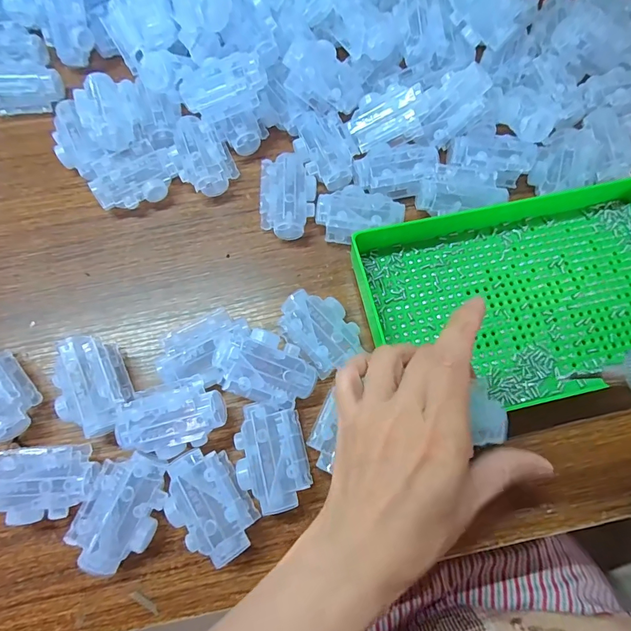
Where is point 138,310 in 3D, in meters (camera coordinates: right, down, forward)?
(-0.139, -0.004, 0.318)

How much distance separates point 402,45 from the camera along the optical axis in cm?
36.4

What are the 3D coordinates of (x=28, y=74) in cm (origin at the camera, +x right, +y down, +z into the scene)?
(-25.4, -21.3, 35.7)

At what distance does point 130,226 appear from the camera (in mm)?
342

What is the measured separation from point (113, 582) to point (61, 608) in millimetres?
33

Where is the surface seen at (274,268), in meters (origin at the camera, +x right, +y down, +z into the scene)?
(-0.034, -0.038, 0.330)

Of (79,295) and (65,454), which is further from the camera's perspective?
(79,295)

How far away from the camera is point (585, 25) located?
351 mm

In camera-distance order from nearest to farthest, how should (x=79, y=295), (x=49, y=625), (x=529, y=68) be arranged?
(x=49, y=625), (x=79, y=295), (x=529, y=68)

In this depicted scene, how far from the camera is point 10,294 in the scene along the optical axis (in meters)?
0.32

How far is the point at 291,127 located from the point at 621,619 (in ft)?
1.64

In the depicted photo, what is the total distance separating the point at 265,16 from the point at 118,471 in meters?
0.37

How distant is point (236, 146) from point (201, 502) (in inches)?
11.02

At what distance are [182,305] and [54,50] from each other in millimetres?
288

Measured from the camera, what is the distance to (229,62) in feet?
1.08

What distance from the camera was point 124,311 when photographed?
1.043 feet

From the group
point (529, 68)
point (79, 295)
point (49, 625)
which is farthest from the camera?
point (529, 68)

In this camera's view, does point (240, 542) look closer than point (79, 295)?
Yes

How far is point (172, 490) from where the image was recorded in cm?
25.9

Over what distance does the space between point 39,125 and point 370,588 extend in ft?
1.48

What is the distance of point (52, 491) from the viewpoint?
253 millimetres

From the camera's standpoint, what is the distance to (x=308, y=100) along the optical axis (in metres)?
0.35
